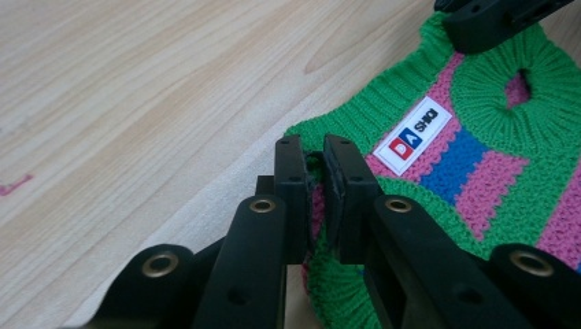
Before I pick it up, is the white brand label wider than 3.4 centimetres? No.
